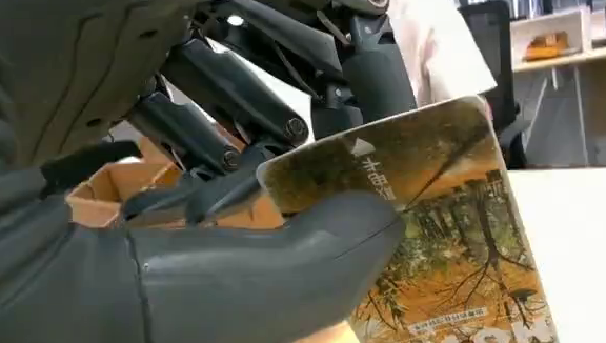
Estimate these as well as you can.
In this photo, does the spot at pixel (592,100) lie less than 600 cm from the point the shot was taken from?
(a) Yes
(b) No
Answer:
(a)
